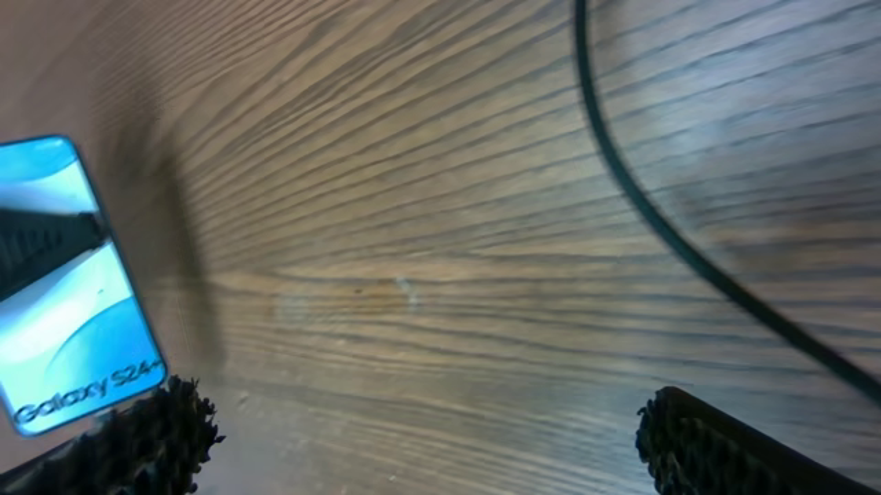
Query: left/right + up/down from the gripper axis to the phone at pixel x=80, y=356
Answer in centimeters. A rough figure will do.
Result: 20cm left / 9cm down
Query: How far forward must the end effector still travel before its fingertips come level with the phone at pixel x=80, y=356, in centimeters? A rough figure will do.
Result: About 13cm
